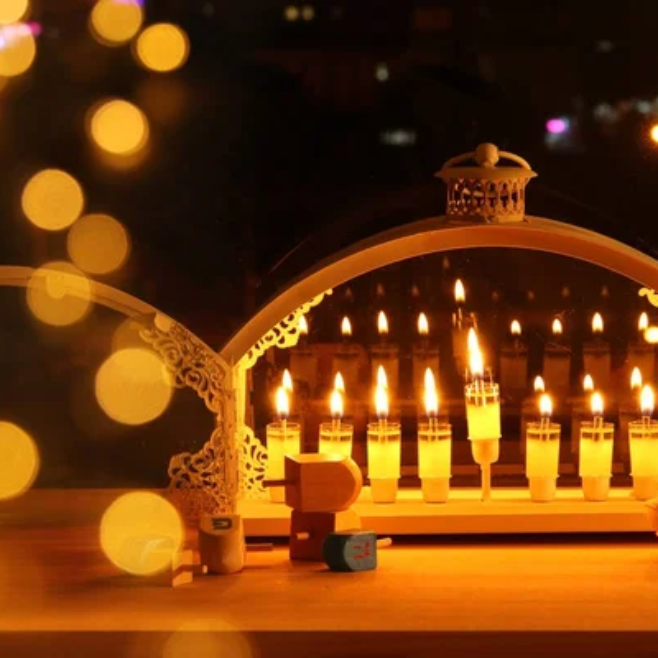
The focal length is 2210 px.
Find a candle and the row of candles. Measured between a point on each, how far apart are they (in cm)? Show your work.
Candle: at (482, 413), depth: about 123.0 cm
Row of candles: at (491, 440), depth: about 123.0 cm
Difference in the image plane: about 1.5 cm
Depth difference = 123.0 - 123.0 = 0.0 cm
Total distance = sqrt(difference in the image plane^2 + depth difference^2) = sqrt(1.5^2 + 0.0^2) = 1.5 cm
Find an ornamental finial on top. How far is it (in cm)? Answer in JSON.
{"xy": [486, 186], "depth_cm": 120.5}
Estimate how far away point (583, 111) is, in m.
1.37
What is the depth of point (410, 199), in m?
1.39
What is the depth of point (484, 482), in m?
1.24
